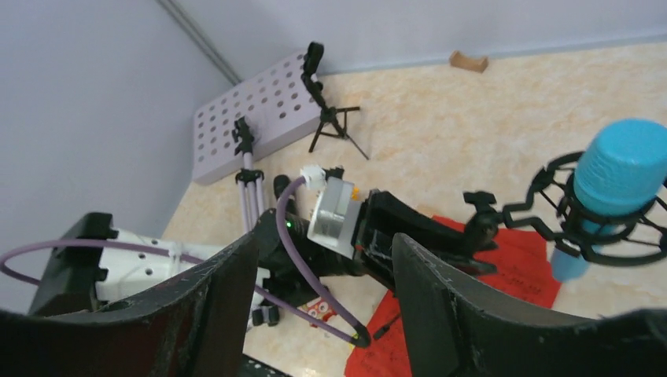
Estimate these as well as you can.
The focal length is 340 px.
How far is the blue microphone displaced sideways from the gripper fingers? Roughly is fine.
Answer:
0.17 m to the right
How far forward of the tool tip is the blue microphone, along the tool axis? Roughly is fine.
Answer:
about 0.06 m
